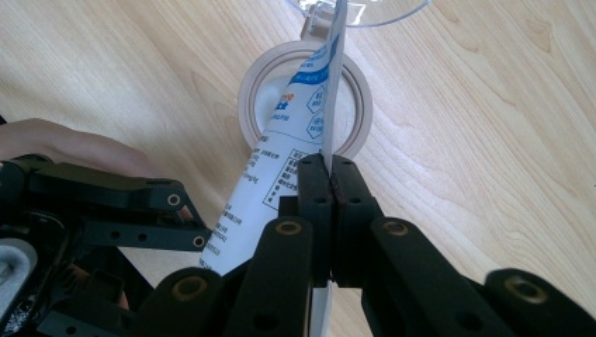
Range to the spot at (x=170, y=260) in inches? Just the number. 10.2
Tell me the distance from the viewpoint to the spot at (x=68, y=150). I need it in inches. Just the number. 5.9
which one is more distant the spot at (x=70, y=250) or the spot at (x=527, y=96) spot at (x=527, y=96)
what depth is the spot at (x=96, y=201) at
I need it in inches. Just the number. 4.6
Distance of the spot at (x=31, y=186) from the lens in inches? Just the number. 4.3
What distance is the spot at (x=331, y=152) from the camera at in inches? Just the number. 4.2
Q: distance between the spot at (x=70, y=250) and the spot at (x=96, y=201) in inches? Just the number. 1.0
